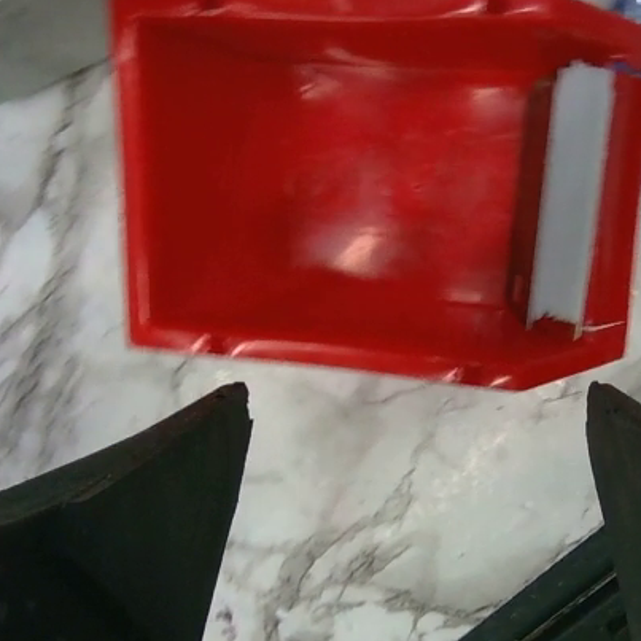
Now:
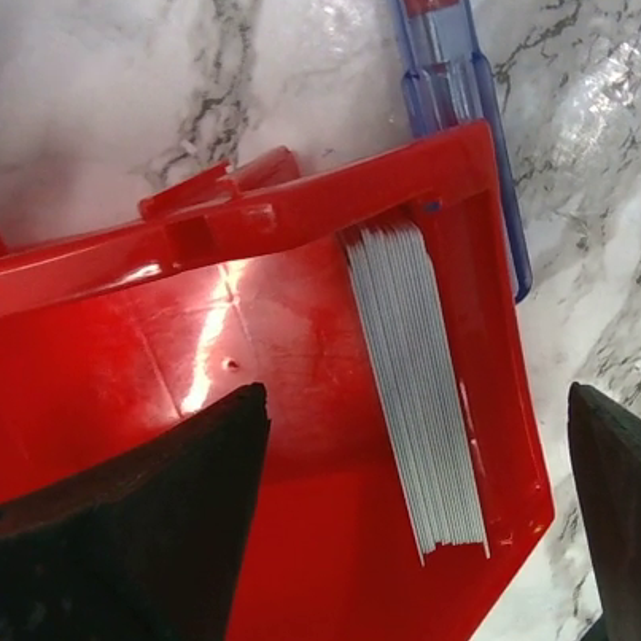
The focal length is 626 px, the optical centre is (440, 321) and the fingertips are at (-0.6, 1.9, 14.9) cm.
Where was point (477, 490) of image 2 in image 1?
[584, 290]
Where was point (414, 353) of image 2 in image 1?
[581, 152]
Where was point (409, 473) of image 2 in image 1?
[541, 258]
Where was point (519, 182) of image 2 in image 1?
out of view
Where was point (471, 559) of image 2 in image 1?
[565, 332]
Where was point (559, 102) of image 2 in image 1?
out of view
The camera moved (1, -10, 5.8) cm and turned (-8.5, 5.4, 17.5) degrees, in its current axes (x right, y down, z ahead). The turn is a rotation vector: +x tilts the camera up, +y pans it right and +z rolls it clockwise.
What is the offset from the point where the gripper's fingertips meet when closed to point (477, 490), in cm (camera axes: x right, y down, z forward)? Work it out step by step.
Same point in image 1: (584, 290)
Lens distortion: small
Corrected for the turn = (584, 290) rotated by (8.5, -5.4, -17.5) degrees = (496, 165)
Parallax in y = 165 − 490 = -325 px
Pixels from centre = 165 − 321 = -156 px
Depth = (focal length × move down − pixels from centre × move ahead) / parallax = (626 × (-10) − (-156) × 5.8) / (-325) = (-6260 − (-904.8)) / (-325) = -5355.2 / (-325) = 16.5 cm
Right of the camera = (x − centre x) × depth / focal length = (477 − 440) × 16.5 / 626 = 1.0 cm
Down from the camera = (y − centre y) × depth / focal length = (490 − 321) × 16.5 / 626 = 4.5 cm
From the fingertips = (right, down, depth) − fingertips = (1.0, 4.5, 16.5) − (-0.6, 1.9, 14.9) = (1.6, 2.6, 1.6) cm
Is that point where the fingertips would close? no
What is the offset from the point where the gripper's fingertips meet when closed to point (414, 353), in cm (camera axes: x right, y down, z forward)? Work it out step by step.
Same point in image 1: (581, 152)
Lens distortion: small
Corrected for the turn = (581, 152) rotated by (8.5, -5.4, -17.5) degrees = (453, 24)
Parallax in y = 24 − 353 = -329 px
Pixels from centre = 24 − 321 = -297 px
Depth = (focal length × move down − pixels from centre × move ahead) / parallax = (626 × (-10) − (-297) × 5.8) / (-329) = (-6260 − (-1722.6)) / (-329) = -4537.4 / (-329) = 13.8 cm
Right of the camera = (x − centre x) × depth / focal length = (414 − 440) × 13.8 / 626 = -0.6 cm
Down from the camera = (y − centre y) × depth / focal length = (353 − 321) × 13.8 / 626 = 0.7 cm
From the fingertips = (right, down, depth) − fingertips = (-0.6, 0.7, 13.8) − (-0.6, 1.9, 14.9) = (0.0, -1.2, -1.1) cm
Is that point where the fingertips would close? maybe
